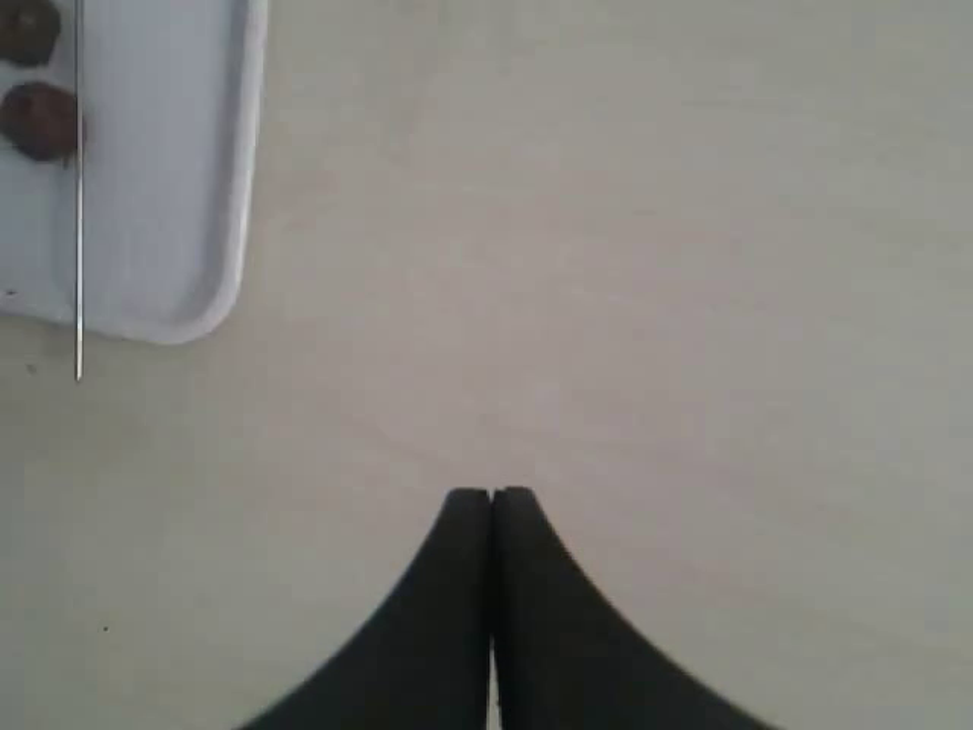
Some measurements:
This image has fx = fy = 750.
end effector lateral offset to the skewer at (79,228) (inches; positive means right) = -6.0
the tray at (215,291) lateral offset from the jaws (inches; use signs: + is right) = -3.8
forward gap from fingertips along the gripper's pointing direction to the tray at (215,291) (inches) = 6.3
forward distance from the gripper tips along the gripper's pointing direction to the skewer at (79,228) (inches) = 7.2
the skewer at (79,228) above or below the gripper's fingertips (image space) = above
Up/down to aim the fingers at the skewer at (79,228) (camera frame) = up
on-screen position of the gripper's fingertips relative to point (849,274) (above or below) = below
